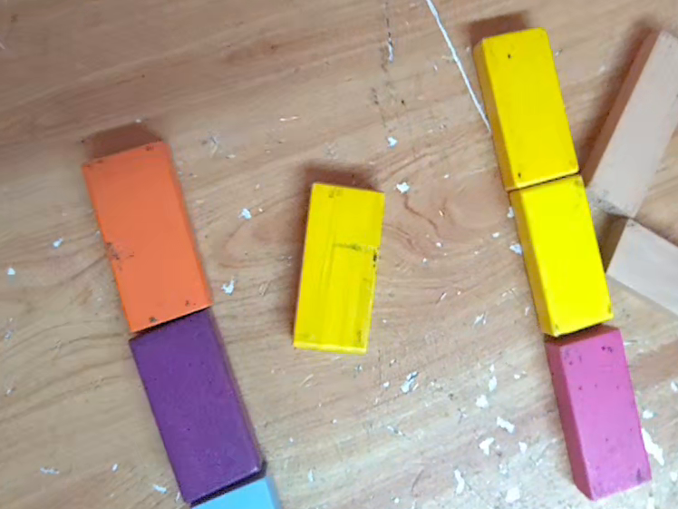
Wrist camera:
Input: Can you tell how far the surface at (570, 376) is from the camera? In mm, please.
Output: 243
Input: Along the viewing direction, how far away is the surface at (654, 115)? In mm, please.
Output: 244
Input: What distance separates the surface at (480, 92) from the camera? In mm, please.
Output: 253
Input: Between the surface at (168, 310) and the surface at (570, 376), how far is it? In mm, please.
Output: 158
